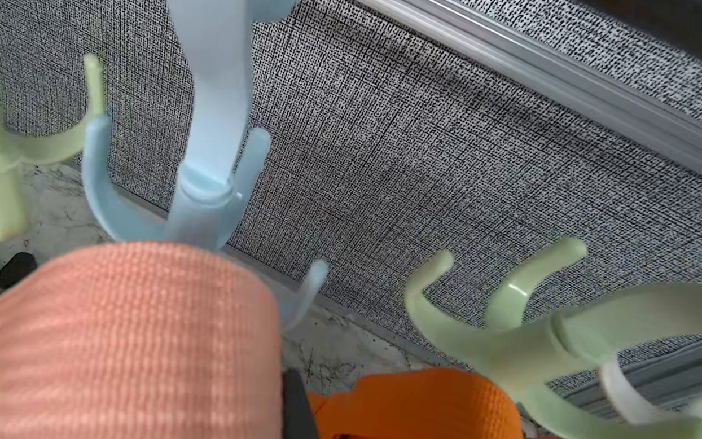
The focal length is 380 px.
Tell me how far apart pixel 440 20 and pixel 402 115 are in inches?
4.81

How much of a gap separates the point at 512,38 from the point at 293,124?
26.1 centimetres

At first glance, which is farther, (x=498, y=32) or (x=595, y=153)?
(x=595, y=153)

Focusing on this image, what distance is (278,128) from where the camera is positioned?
506 millimetres

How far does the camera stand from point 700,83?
0.39 metres

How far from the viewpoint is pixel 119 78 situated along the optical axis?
1.612 ft

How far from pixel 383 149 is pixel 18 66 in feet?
1.93

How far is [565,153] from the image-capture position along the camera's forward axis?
0.46 meters

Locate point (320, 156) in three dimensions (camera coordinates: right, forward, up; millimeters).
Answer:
(-46, 526, 83)

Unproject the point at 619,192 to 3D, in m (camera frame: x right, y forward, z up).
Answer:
(0.290, 0.485, 0.032)

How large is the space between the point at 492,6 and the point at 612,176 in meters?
0.23

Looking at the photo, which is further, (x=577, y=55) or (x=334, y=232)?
(x=334, y=232)

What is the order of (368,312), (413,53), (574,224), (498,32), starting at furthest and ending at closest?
(368,312), (574,224), (413,53), (498,32)

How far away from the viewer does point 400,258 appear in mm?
627

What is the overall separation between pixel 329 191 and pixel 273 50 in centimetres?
20.8

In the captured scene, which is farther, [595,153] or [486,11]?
[595,153]

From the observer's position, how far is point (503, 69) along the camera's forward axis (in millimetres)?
376

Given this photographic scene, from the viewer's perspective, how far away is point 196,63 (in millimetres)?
66

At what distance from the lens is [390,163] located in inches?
20.28

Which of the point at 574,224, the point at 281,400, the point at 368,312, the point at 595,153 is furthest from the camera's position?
the point at 368,312

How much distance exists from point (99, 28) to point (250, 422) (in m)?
0.57

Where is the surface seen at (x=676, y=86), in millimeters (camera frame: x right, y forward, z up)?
(284, 391, 114)

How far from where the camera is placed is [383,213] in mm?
575
